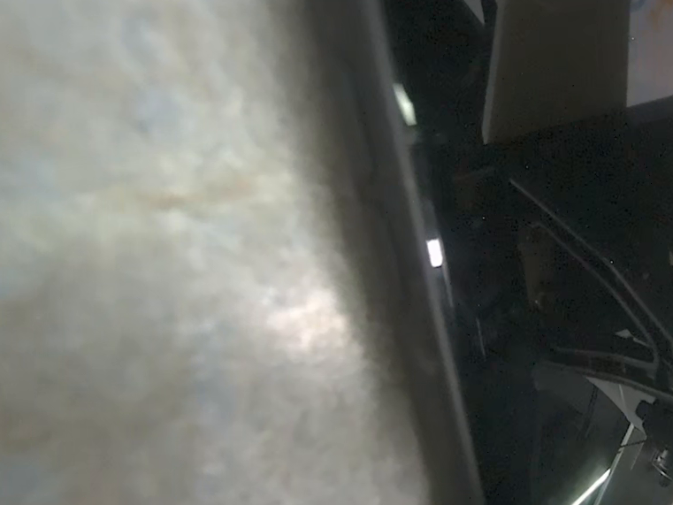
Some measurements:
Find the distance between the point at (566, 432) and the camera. 9.0 cm
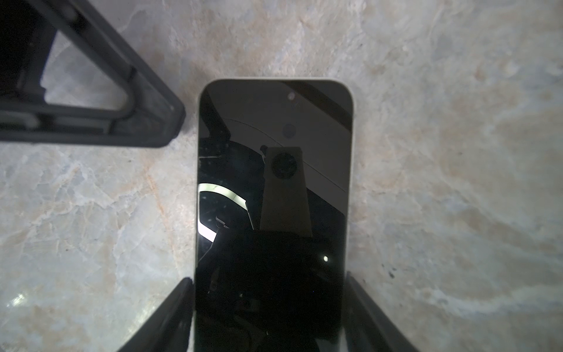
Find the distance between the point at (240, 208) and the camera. 8.7 cm
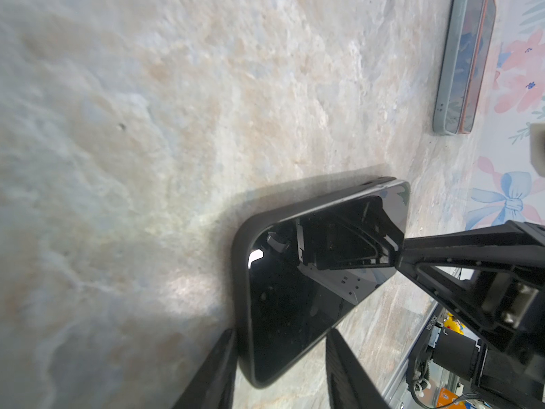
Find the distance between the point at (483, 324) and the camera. 14.2 cm
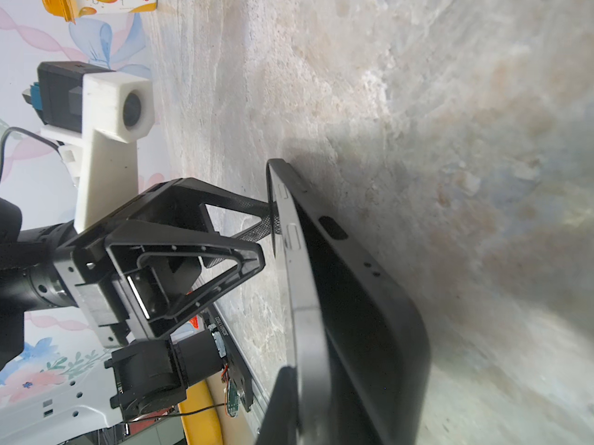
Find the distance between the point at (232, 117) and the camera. 26.4 cm
